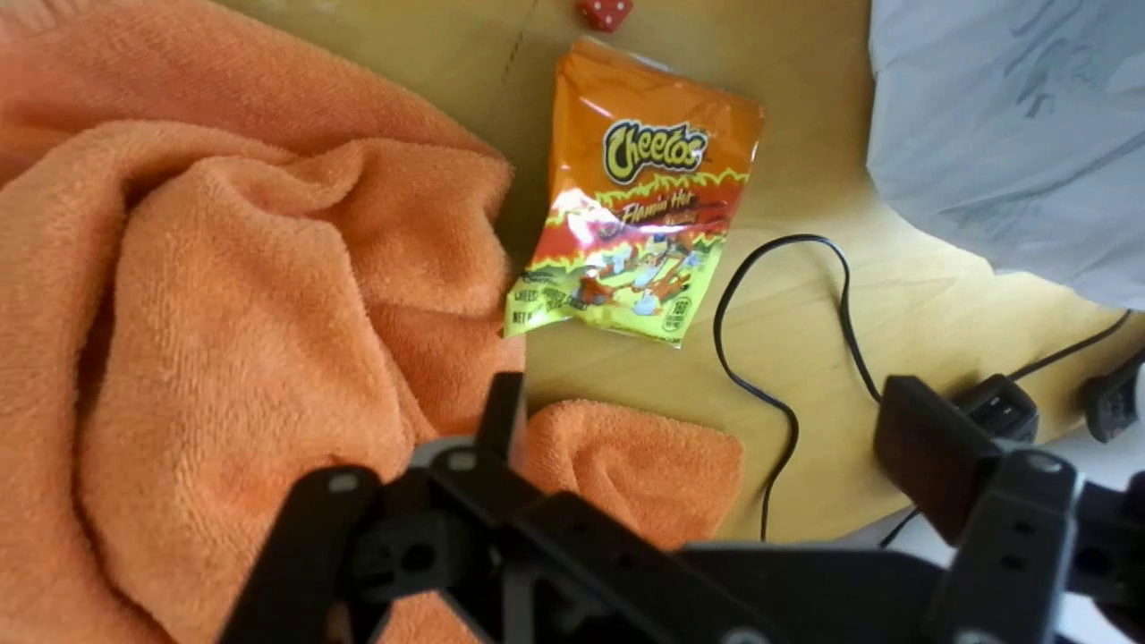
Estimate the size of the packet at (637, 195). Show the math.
Real span ≈ 10.7 cm
Opposite edges: (608, 329), (665, 70)
Span in the image = √((665 − 608)² + (329 − 70)²) = 265 px
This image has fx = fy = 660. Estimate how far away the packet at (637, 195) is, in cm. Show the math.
Distance = focal length × real span / span in the image = 660 × 10.7 / 265 = 26.6 cm
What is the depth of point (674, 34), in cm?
29.0
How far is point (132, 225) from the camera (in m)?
0.199
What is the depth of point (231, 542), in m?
0.192
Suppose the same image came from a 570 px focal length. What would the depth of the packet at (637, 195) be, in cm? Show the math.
Distance = focal length × real span / span in the image = 570 × 10.7 / 265 = 23.0 cm
